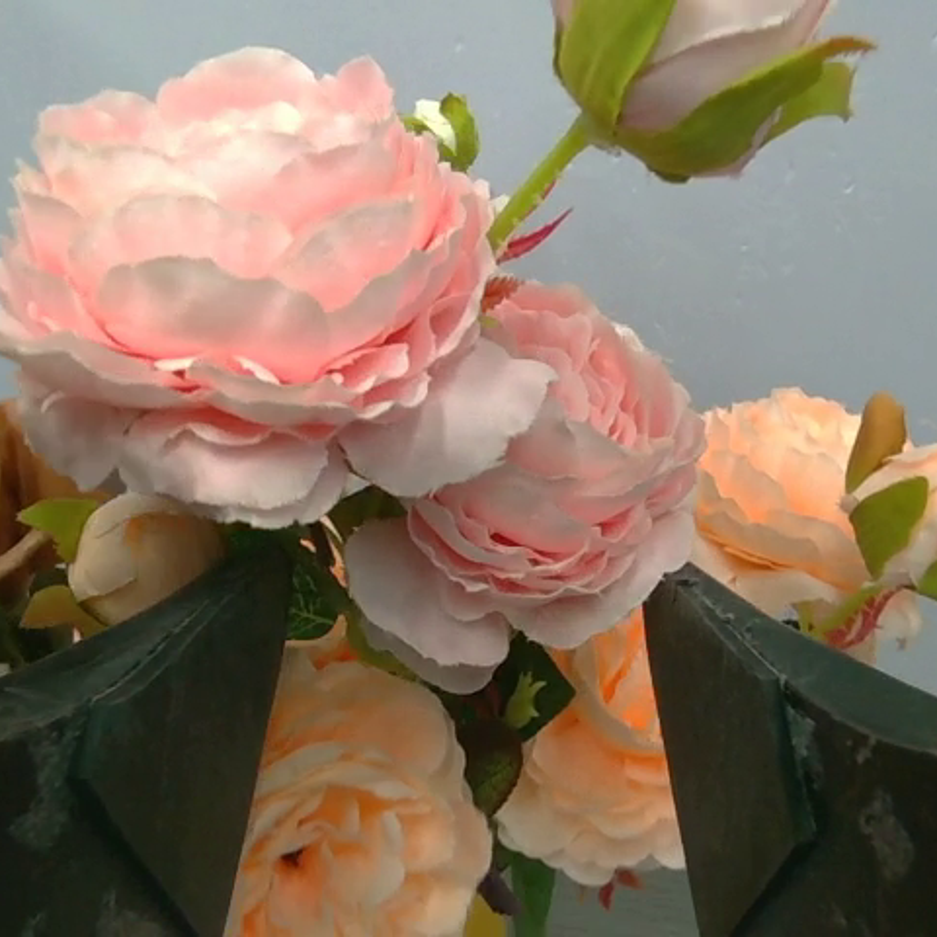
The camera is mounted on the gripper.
Suppose the bouquet and the flower at (235, 282) switched positions. On which side of the flower at (235, 282) would the bouquet then be, right or left?
Answer: left
Is it wrong to say the bouquet isn't to the left of the flower at (235, 282)?
Answer: no
